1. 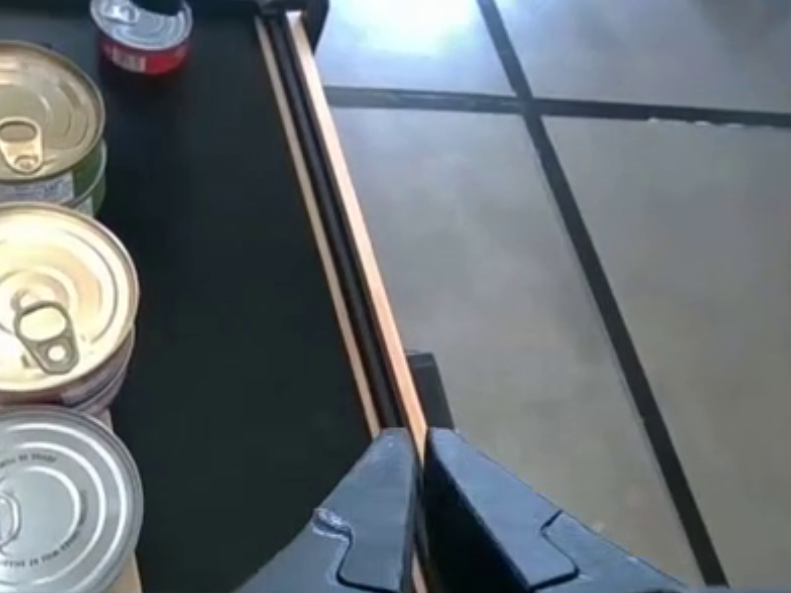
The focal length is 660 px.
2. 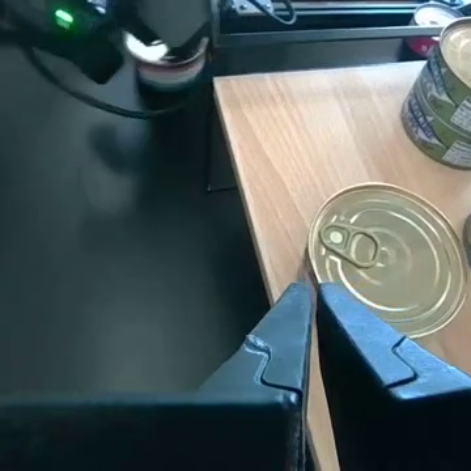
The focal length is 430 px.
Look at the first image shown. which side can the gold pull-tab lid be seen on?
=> left
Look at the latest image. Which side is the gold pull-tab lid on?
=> right
